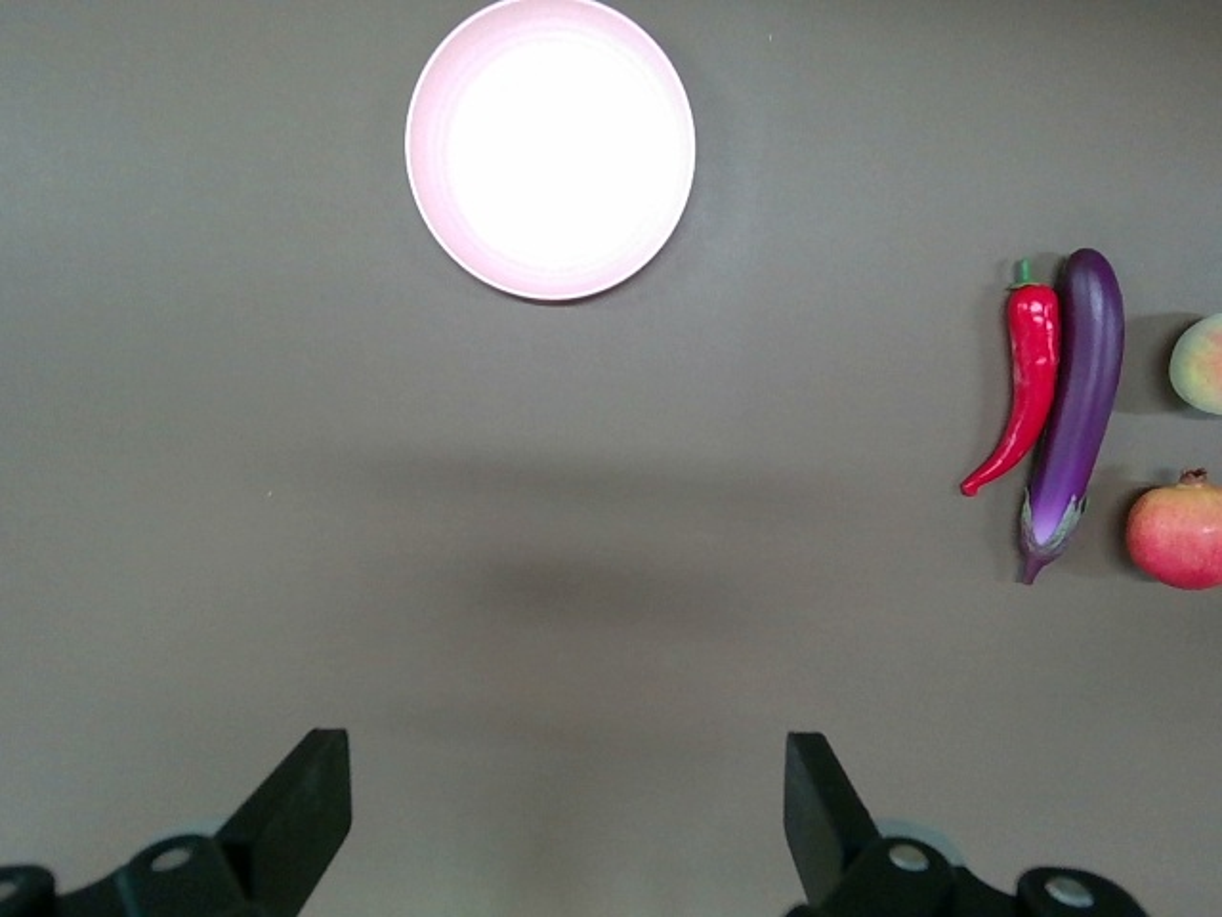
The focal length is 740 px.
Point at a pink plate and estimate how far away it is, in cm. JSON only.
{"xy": [548, 144], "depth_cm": 51.5}
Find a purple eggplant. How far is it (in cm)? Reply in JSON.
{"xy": [1093, 306], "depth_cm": 51.1}
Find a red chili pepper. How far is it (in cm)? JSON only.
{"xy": [1033, 310], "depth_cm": 52.0}
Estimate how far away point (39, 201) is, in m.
0.533
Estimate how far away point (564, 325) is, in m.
0.549
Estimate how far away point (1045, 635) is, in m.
0.594
